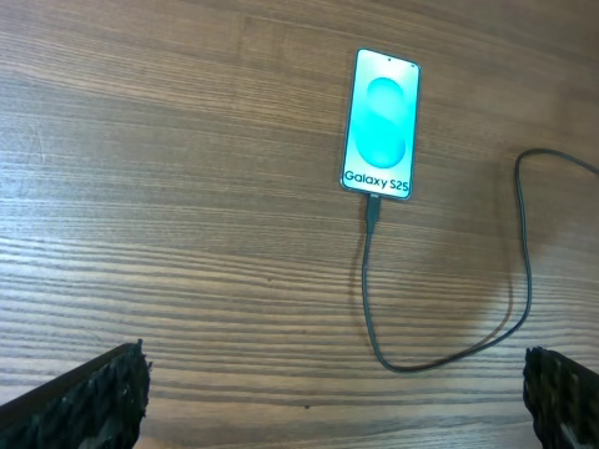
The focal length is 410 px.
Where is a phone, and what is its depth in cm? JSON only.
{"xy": [383, 107], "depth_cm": 39.4}
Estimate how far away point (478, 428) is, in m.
0.383
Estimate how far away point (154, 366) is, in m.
0.309
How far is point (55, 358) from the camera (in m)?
0.290
